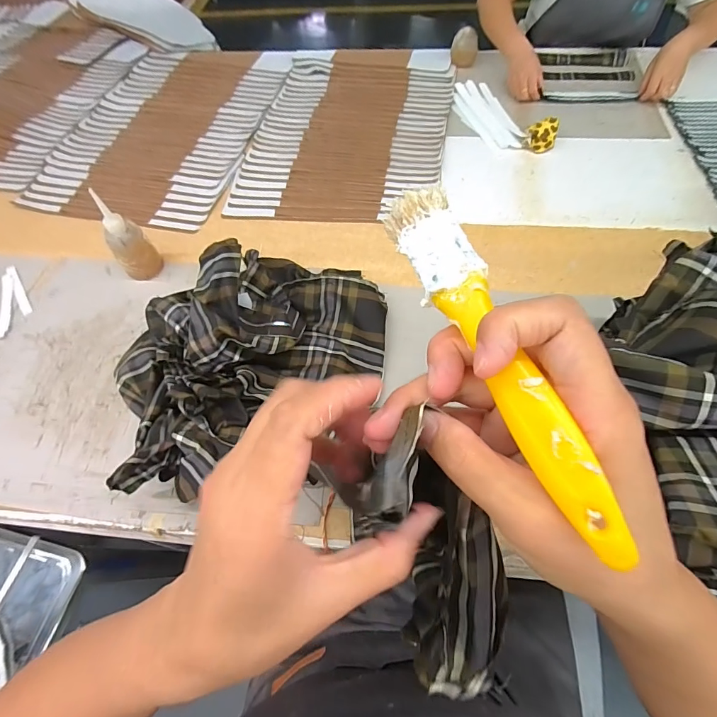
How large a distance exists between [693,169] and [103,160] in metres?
1.24

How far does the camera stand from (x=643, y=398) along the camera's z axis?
34.1 cm

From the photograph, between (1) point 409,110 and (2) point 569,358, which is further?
(1) point 409,110

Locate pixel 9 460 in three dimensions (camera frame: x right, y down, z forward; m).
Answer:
(-0.475, 0.139, 0.537)

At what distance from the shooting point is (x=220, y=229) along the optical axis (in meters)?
0.77

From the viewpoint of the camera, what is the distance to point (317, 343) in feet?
1.96

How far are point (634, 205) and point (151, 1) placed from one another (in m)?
1.41

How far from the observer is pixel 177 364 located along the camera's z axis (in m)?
0.53

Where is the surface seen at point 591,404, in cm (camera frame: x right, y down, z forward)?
(7.8, 1.5, 13.2)

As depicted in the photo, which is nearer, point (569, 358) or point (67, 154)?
point (569, 358)

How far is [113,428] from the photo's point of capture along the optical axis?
0.56m

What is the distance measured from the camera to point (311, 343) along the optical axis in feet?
1.96

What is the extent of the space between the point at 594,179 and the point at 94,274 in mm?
978

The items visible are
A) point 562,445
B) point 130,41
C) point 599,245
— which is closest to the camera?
point 562,445

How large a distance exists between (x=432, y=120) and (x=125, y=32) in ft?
3.14

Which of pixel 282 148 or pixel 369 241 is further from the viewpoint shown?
pixel 282 148

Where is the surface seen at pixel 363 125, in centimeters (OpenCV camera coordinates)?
(1.2, -53.6, 90.8)

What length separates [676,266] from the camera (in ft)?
1.29

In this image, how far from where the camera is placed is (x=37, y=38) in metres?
1.17

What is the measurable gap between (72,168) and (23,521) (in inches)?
29.32

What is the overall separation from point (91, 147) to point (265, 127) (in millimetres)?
396

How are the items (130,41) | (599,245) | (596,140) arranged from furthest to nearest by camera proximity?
1. (130,41)
2. (596,140)
3. (599,245)

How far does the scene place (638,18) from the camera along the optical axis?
2.983ft
